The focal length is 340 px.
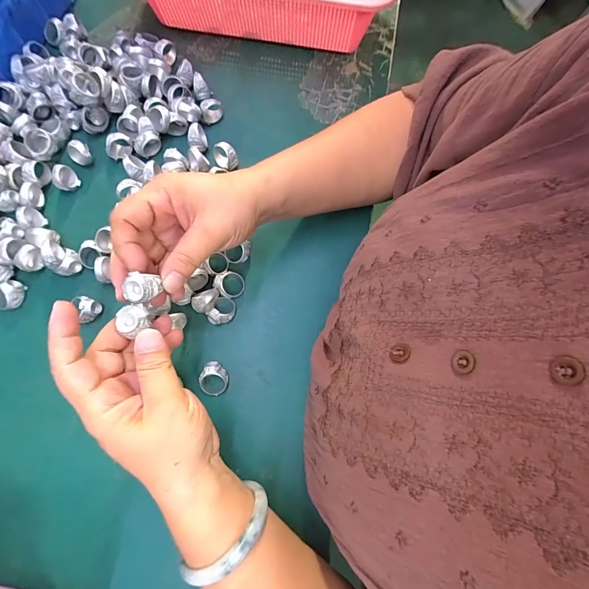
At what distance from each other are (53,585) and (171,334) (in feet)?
0.739

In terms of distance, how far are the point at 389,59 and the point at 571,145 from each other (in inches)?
12.95

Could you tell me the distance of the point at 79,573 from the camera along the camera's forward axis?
27.2 centimetres

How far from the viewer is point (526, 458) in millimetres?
148

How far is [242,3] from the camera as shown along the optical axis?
0.355m

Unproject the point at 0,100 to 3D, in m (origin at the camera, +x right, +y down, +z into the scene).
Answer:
(-0.308, -0.203, 0.355)

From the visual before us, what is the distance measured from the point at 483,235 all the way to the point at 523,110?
82 mm

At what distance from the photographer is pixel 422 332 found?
204 millimetres

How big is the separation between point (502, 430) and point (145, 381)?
0.198 metres

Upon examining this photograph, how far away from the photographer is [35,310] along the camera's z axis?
0.324 meters

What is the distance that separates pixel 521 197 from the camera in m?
0.186

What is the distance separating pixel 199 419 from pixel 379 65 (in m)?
0.446

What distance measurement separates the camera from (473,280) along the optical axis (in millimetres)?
189

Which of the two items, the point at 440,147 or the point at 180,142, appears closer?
the point at 440,147

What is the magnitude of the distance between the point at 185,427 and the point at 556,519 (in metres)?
0.183

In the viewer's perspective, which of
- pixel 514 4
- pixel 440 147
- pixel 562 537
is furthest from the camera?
pixel 514 4

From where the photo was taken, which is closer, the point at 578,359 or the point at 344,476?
the point at 578,359

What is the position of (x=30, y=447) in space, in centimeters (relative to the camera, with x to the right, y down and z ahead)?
(-23.4, 13.5, 30.1)

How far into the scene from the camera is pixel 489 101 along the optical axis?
0.727 feet

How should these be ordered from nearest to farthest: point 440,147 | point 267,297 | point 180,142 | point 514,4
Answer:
point 440,147 → point 267,297 → point 180,142 → point 514,4

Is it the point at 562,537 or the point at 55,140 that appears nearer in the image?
the point at 562,537

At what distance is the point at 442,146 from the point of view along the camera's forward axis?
24.8cm

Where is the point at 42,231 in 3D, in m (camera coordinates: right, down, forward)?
(-0.235, -0.059, 0.316)
